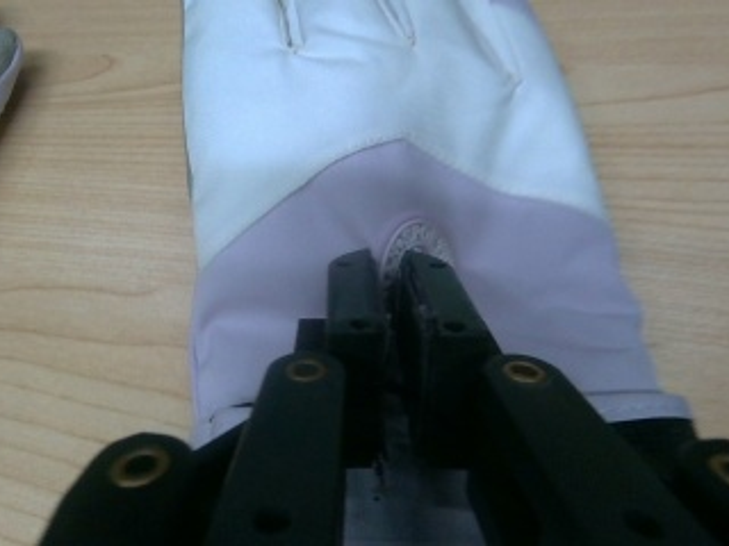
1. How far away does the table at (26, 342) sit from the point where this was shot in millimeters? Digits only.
140
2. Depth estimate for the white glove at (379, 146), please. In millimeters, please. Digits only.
95
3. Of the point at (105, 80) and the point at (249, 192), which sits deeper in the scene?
point at (105, 80)
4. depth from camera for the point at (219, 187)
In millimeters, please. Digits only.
101
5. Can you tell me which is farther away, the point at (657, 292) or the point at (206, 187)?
point at (657, 292)
